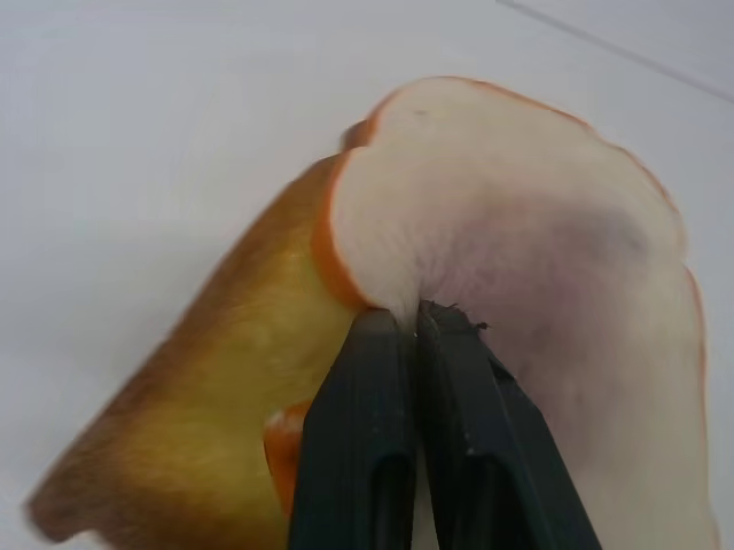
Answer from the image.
Operator: distance camera the toasted slice at (219,400)
Measure in centimeters.
Robot: 8.6
Operator: In this photo, does the surface at (176,356) lie less than 20 cm from the point the shot was taken from? Reply YES or NO.
Robot: YES
Operator: If I'm looking through this camera, how far away is the surface at (212,442)? Measure in centimeters.
Robot: 8.3
